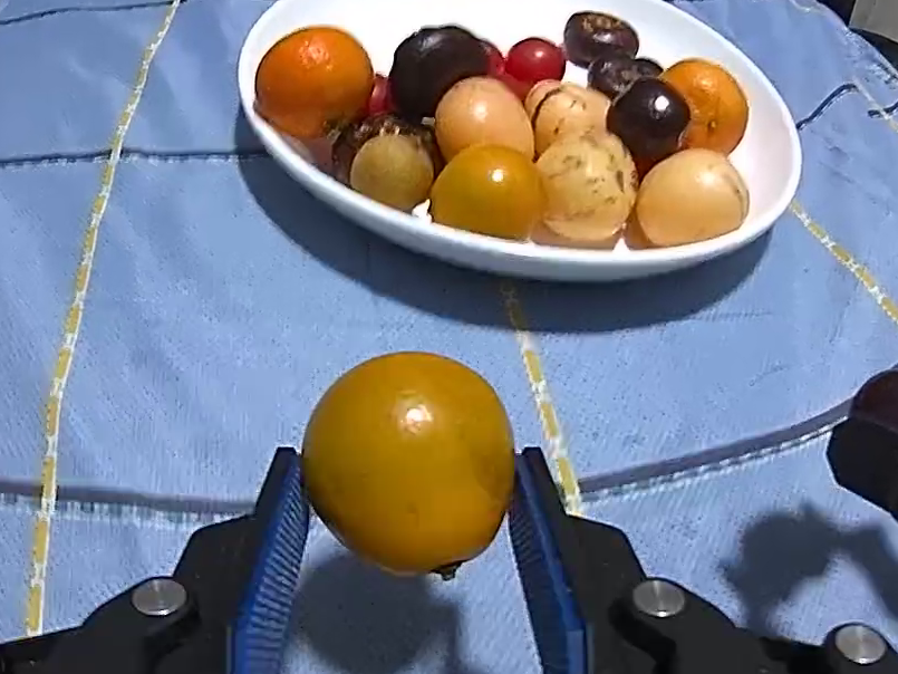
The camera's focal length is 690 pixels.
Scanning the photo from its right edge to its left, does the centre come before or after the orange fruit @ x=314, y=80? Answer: before
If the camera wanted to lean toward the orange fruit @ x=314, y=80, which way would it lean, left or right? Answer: left
